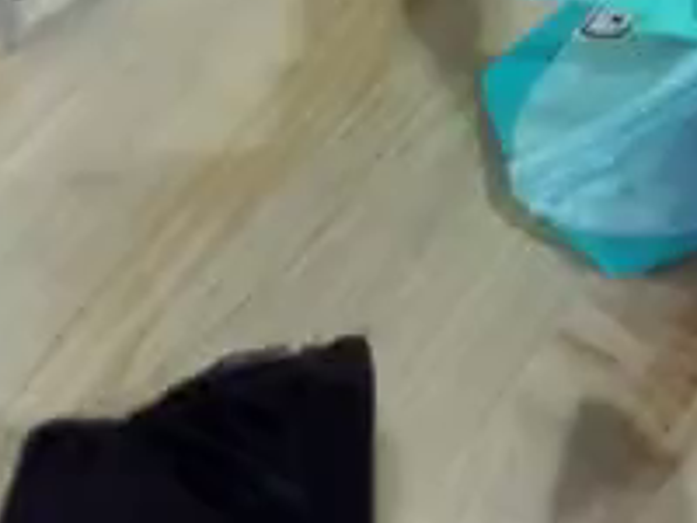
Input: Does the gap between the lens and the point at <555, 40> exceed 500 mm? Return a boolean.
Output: False
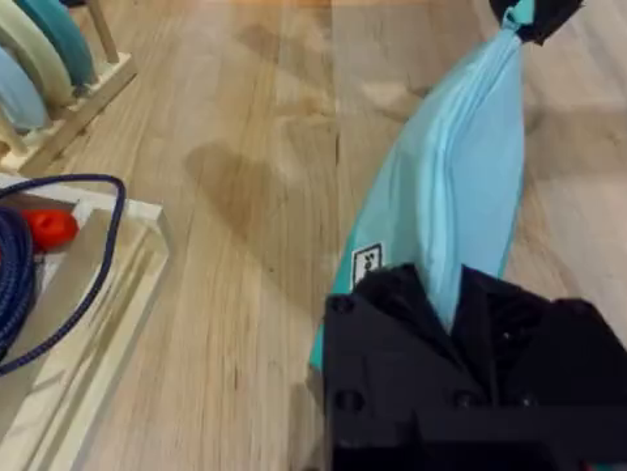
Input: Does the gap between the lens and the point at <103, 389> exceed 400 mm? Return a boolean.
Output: False
